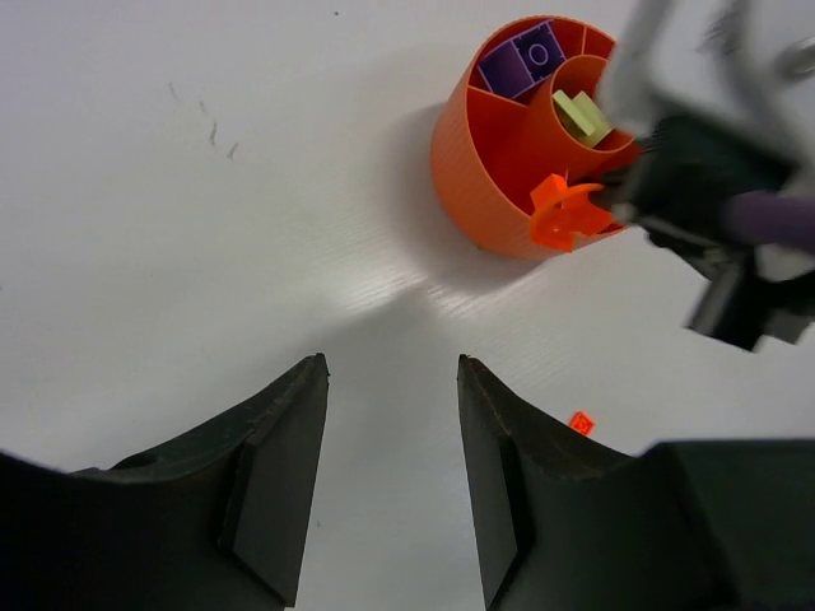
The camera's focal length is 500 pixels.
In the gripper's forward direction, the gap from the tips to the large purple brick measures 22.3 cm.
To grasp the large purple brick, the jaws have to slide right.
